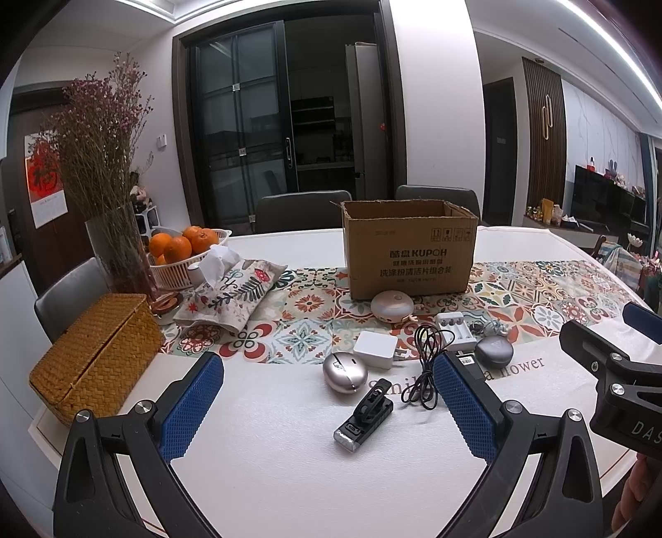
* **viewer distance to the surface at (231, 137):** 149.4 centimeters.
* **the floral fabric tissue holder @ (231, 290) range from camera:** 41.0 centimeters.
* **the surface at (205, 236) range from camera:** 55.4 centimeters.
* **the surface at (431, 106) camera depth:** 123.1 centimeters.
* **closest between the surface at (246, 96) and the surface at (442, 229):** The surface at (442, 229).
* **lens-to-surface at (161, 129) distance:** 132.9 centimeters.
